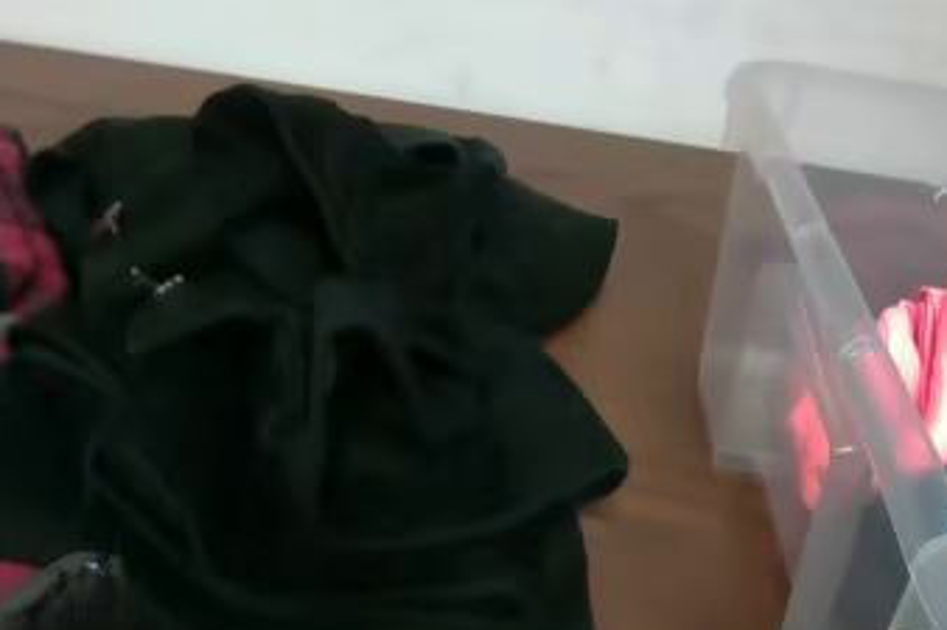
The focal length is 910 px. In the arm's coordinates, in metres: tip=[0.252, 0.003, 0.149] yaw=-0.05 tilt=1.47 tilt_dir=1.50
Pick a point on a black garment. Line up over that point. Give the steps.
Black garment: pixel (287, 418)
Going straight down, the gripper lands: below the image
Error right in the image: about -0.059 m
Error up in the image: about 0.149 m
Image right, in the arm's axes = (cos(yaw), sin(yaw)) = (cos(-0.05), sin(-0.05)) = (0.999, -0.050)
Image up, in the arm's axes = (-sin(yaw), cos(yaw)) = (0.050, 0.999)
Move = error right * image right + error up * image up = -0.059 * (0.999, -0.050) + 0.149 * (0.050, 0.999) = (-0.051, 0.152) m
New position = tip + move = (0.252, 0.003) + (-0.051, 0.152) = (0.201, 0.155) m
Distance to move = sqrt((-0.051)^2 + 0.152^2) = 0.160 m
Lined up before the move (within 0.02 m)? 0.160 >= 0.02, so no
